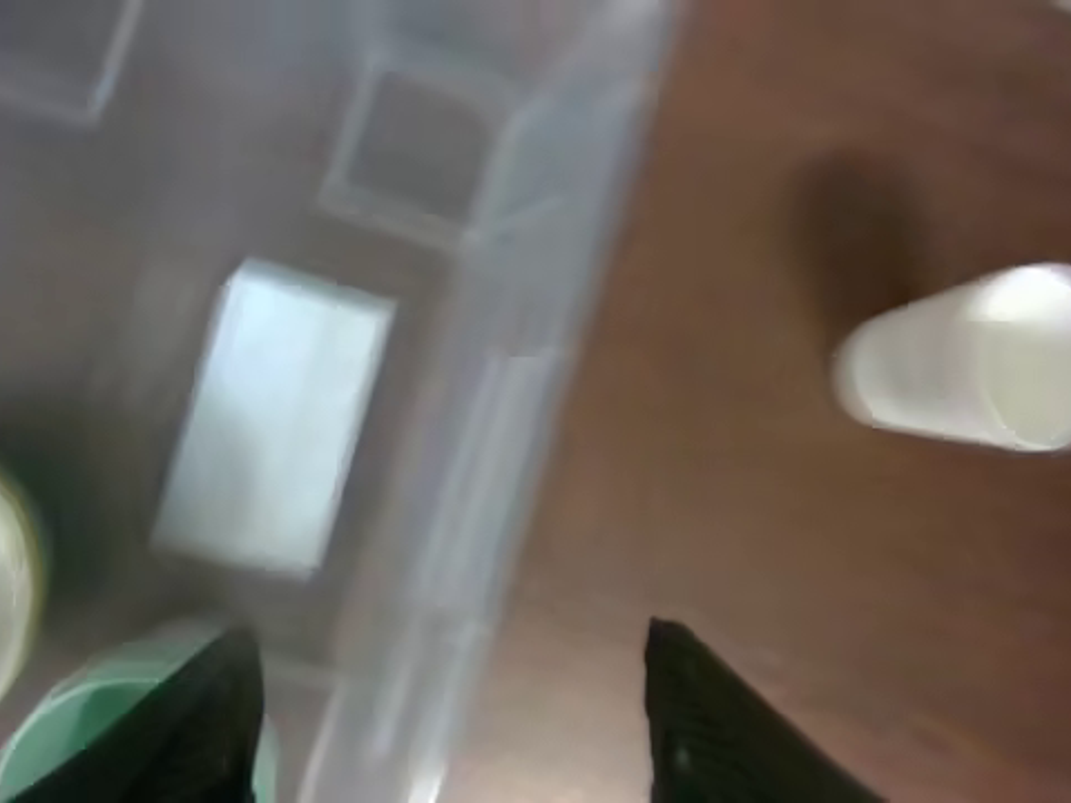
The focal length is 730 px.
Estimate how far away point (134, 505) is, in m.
0.309
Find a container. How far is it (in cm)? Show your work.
Location: (991, 366)
Endpoints: (985, 277), (985, 442)
Span in the image = 442 - 277 = 165 px
True span: about 6.9 cm
Depth = focal length * true span / span in the image = 730 * 6.9 / 165 = 30.5 cm
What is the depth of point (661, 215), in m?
0.357
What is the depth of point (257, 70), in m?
0.322
